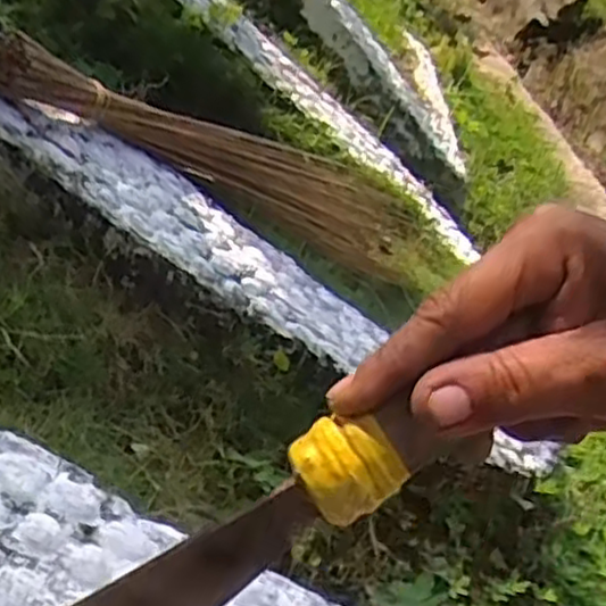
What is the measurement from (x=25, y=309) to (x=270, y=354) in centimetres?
24.0

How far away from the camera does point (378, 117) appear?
5.652 ft

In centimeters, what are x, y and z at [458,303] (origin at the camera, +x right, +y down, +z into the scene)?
(4.6, 0.0, 24.0)

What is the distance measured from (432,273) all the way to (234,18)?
50.3cm

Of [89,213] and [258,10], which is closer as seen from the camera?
[89,213]

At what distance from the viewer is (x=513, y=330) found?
0.248 meters

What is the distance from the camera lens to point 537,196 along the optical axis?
2.408 m

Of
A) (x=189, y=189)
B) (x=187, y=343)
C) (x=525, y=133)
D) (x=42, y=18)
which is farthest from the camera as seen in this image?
(x=525, y=133)

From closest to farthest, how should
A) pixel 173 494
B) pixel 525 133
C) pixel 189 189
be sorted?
pixel 173 494
pixel 189 189
pixel 525 133

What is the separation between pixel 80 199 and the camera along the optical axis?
0.747 metres

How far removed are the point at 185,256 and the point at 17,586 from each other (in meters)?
0.398

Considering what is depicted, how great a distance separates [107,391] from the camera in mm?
731

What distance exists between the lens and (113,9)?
1098 millimetres

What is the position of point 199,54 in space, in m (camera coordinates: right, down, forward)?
(-0.146, -0.352, 1.194)

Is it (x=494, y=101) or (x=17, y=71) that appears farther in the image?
(x=494, y=101)

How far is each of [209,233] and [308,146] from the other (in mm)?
521

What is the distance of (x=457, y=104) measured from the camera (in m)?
2.406

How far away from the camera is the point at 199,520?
2.271ft

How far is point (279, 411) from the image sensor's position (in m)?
0.821

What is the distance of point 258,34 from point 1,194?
2.480 feet

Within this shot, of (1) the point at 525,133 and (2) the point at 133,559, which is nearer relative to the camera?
(2) the point at 133,559

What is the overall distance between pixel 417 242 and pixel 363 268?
0.640 ft

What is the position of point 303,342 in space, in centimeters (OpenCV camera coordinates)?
(0.0, 4.1, 84.7)
